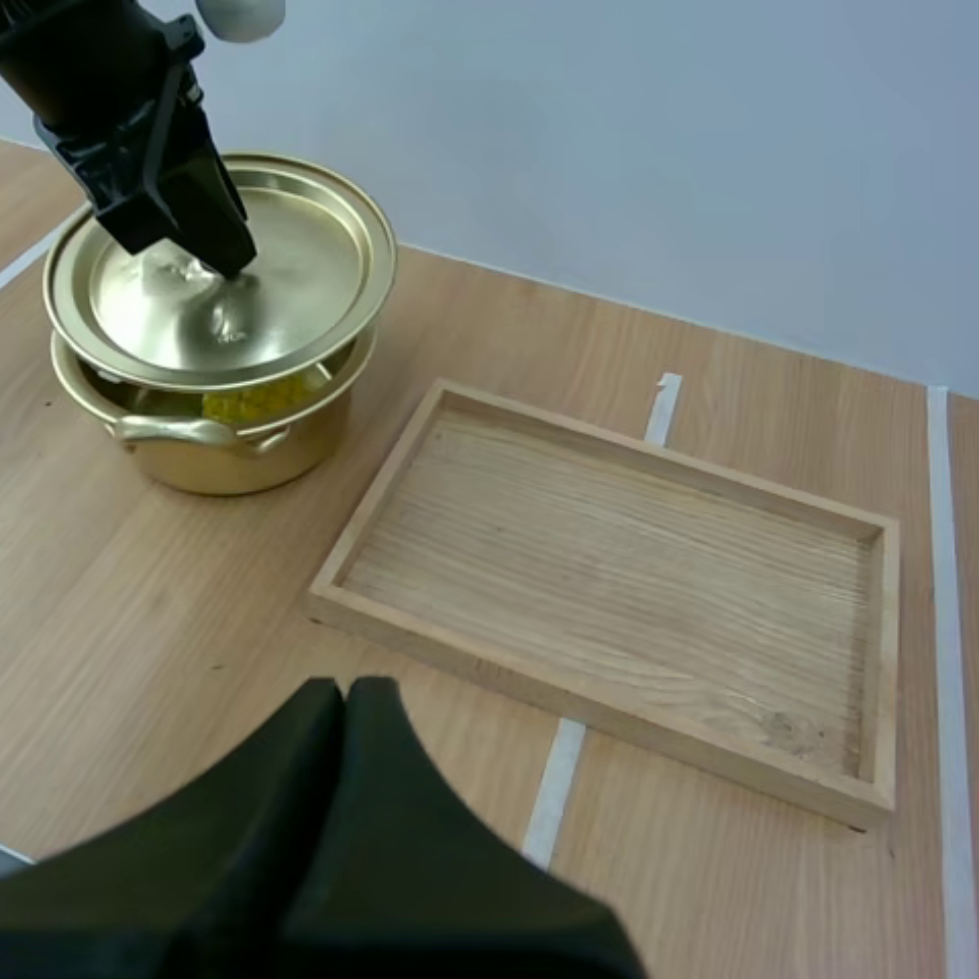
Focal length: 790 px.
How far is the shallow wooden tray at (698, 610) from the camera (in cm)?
36.6
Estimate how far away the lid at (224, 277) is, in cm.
39.0
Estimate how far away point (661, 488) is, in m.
0.433
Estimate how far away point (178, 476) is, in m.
0.409
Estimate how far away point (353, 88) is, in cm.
50.6
